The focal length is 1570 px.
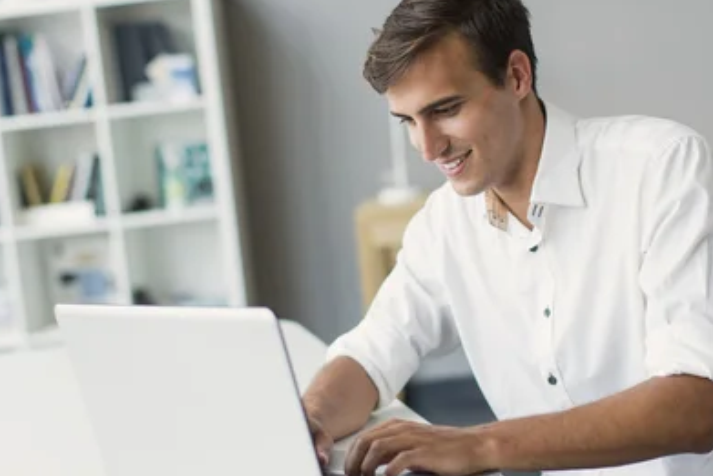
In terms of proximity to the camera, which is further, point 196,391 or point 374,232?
point 374,232

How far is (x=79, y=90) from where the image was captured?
5.02 m

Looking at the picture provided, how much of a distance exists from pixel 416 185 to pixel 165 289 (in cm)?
91

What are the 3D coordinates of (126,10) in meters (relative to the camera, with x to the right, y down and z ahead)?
(-0.75, -0.75, 5.18)

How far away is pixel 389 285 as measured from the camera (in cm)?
218

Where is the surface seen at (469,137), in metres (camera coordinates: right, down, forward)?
(0.14, -0.12, 1.95)

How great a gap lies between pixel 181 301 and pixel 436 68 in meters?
3.42

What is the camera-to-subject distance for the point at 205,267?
529 centimetres

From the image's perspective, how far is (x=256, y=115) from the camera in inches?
209

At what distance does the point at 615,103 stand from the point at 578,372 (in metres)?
3.40

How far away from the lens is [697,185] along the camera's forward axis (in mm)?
1847

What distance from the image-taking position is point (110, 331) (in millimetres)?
1604

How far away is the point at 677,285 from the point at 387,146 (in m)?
3.51

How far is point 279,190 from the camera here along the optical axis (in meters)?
5.34

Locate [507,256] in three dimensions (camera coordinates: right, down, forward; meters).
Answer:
(0.20, 0.02, 2.03)

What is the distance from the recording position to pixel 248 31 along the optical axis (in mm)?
5261

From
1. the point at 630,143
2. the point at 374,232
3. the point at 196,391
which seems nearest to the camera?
the point at 196,391

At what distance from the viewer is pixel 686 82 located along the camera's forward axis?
528 centimetres

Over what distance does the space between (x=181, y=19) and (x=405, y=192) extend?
95cm

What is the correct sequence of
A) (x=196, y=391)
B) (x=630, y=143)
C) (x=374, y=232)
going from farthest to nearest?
(x=374, y=232), (x=630, y=143), (x=196, y=391)

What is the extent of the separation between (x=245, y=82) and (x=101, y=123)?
57 centimetres

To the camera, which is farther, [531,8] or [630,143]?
[531,8]

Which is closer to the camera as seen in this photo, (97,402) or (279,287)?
(97,402)
